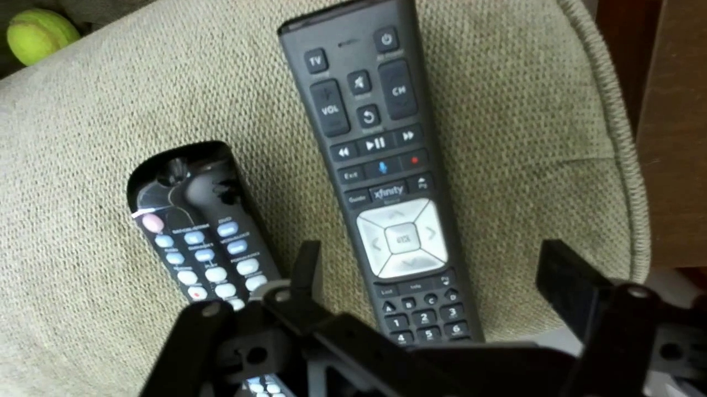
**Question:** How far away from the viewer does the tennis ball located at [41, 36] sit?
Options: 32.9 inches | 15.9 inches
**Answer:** 15.9 inches

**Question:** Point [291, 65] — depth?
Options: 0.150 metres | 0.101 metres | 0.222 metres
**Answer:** 0.150 metres

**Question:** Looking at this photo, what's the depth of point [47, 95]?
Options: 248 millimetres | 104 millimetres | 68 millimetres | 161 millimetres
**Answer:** 248 millimetres

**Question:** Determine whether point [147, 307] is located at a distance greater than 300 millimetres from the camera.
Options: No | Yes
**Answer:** No

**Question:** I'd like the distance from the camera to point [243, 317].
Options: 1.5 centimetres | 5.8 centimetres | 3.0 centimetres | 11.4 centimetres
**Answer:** 11.4 centimetres

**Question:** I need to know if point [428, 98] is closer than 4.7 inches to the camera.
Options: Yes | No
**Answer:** No

